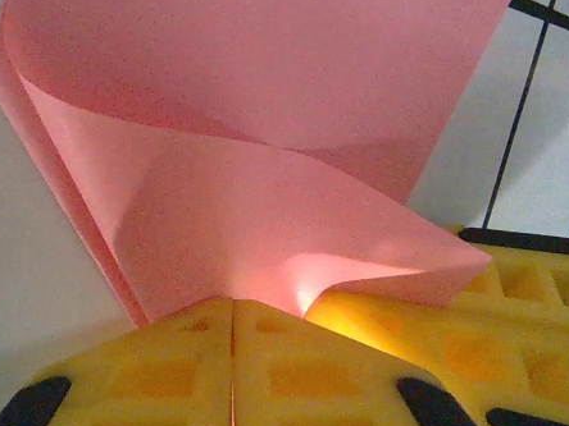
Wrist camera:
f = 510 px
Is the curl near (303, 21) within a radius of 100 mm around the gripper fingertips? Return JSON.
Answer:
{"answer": true}
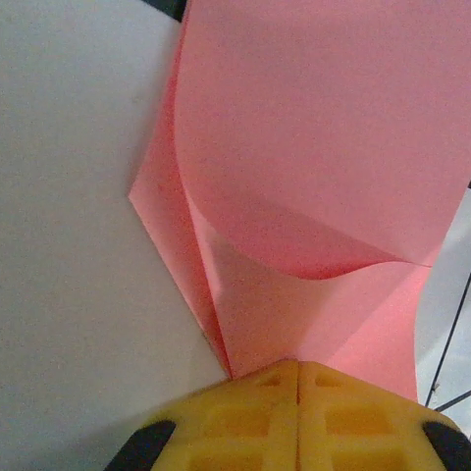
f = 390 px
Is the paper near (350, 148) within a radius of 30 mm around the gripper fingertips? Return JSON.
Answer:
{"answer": false}
